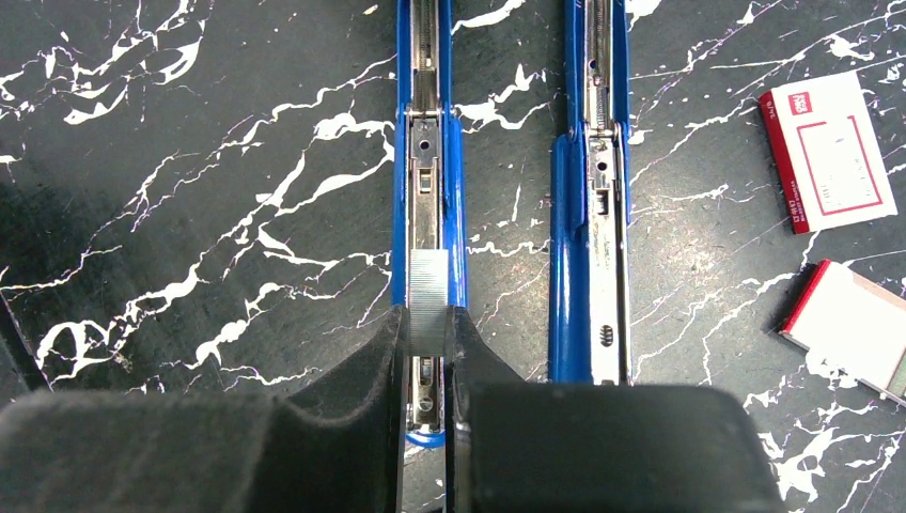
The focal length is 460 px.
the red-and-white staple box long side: 6.8 cm.
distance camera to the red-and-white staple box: 20.8 cm.
